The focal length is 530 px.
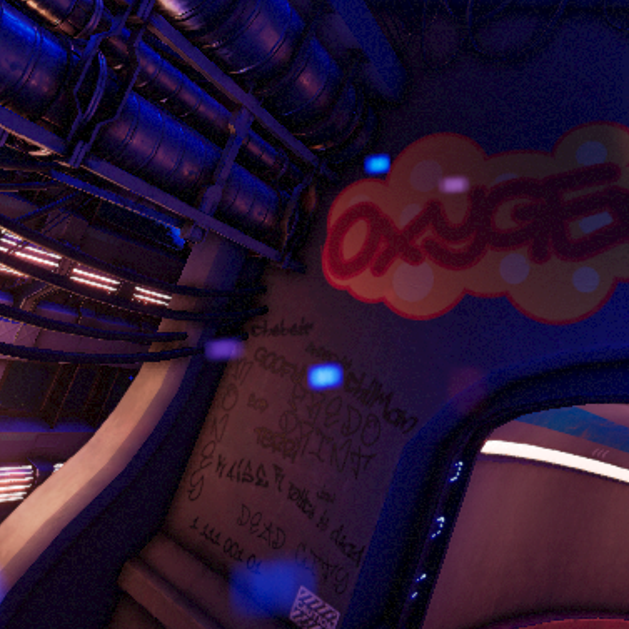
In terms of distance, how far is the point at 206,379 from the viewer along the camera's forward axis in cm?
1214

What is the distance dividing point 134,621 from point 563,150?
12646mm

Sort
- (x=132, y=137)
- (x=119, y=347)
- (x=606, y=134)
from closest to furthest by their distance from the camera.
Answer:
(x=132, y=137)
(x=606, y=134)
(x=119, y=347)

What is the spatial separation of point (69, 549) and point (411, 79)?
38.3ft

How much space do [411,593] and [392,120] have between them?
10495 mm

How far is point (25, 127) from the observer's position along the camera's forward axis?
252 inches

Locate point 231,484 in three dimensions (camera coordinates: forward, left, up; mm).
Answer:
(11878, 1692, -3490)

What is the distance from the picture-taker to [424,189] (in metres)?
10.9

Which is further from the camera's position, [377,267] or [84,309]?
[84,309]

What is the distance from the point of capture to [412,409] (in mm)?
10180

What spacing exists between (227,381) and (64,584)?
462cm

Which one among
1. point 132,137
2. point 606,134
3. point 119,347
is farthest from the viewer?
point 119,347

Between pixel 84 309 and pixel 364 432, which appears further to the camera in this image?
pixel 84 309

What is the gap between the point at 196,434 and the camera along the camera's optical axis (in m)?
12.5

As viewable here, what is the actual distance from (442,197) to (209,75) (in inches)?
202

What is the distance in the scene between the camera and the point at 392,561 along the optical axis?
11.5 metres

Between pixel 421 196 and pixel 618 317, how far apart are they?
442cm

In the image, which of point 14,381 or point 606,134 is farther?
point 14,381

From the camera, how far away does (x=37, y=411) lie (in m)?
13.4

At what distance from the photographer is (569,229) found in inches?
365

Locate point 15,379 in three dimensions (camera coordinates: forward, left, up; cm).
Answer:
(1285, 666, -137)

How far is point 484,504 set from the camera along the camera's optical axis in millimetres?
18780

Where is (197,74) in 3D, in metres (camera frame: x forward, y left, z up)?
(13.33, 2.96, 6.19)
